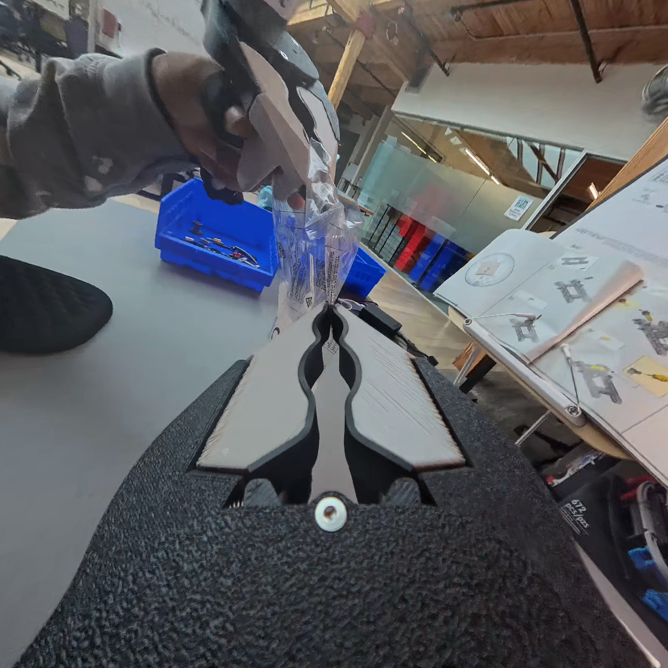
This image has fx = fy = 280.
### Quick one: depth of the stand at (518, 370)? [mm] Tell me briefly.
The camera depth at the stand at (518, 370) is 408 mm.

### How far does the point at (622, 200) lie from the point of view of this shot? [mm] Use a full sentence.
Along the camera's viewing axis, the point at (622, 200) is 466 mm out.

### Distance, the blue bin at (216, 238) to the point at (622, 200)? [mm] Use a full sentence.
Taking depth into account, the blue bin at (216, 238) and the point at (622, 200) are 788 mm apart.

